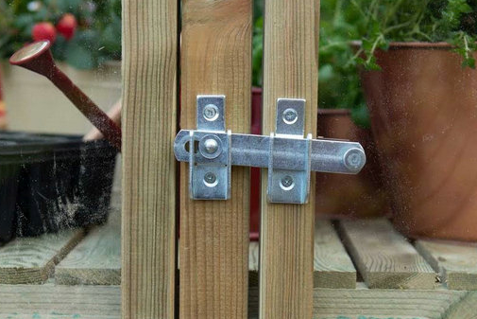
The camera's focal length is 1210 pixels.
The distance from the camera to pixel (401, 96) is 94.5 cm.
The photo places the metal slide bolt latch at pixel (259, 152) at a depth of 88.7 cm.
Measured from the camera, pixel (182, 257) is 90.7 cm away.
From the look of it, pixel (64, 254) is 93.8 cm from the camera.
